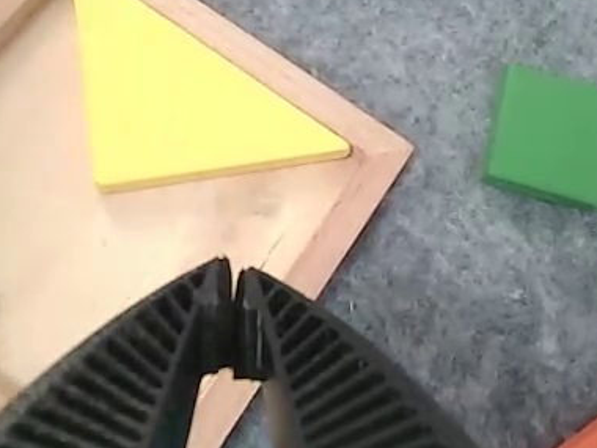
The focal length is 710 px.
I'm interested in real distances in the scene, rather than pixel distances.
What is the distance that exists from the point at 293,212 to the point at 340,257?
0.019 m

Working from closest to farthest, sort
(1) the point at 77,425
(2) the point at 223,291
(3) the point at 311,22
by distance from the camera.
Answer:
(1) the point at 77,425, (2) the point at 223,291, (3) the point at 311,22

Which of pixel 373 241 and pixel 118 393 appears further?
pixel 373 241

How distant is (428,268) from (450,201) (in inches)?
0.80

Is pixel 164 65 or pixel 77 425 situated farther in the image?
pixel 164 65

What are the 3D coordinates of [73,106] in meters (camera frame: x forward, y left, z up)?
(0.195, 0.063, 0.033)

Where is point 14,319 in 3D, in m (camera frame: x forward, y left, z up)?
(0.181, 0.072, -0.024)

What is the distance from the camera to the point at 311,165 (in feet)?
0.650

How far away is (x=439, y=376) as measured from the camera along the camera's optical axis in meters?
0.192

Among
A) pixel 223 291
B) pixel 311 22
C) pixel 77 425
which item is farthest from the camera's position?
pixel 311 22

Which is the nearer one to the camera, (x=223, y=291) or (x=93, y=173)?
(x=223, y=291)

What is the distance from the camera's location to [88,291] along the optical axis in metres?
0.185

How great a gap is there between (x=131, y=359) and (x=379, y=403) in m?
0.035

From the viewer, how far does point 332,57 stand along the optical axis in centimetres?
20.9

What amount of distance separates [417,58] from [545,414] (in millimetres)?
106

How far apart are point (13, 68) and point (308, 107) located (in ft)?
0.274

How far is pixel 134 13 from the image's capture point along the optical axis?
0.195 metres

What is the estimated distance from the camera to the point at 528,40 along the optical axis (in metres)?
0.218

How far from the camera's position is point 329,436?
8.9 centimetres

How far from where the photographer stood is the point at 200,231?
191 millimetres

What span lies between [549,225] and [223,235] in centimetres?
9.3

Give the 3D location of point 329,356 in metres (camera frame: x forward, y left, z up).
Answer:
(0.104, -0.004, -0.019)

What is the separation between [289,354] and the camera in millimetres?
105
